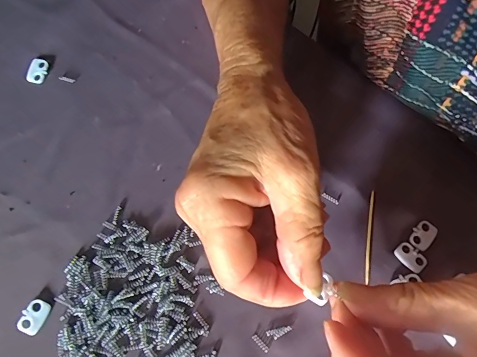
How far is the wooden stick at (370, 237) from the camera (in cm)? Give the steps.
Opposite edges: (372, 190), (366, 285)
Real span ≈ 6.0 cm
Span in the image = √((372 − 366)² + (285 − 190)²) = 95 px
Focal length ≈ 370 px
Depth = focal length × real span ÷ span in the image = 370 × 6.0 ÷ 95 = 23.4 cm
